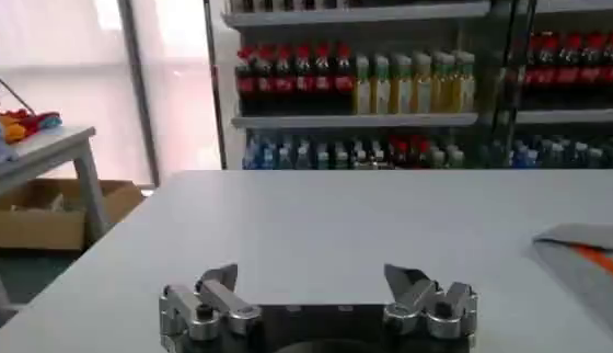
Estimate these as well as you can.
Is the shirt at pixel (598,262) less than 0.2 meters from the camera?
no
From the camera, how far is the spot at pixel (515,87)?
1.15 meters
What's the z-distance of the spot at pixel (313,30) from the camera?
1.54 meters
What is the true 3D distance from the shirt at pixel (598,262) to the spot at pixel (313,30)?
1.39 meters
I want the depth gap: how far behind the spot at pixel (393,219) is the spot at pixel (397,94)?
0.85 meters
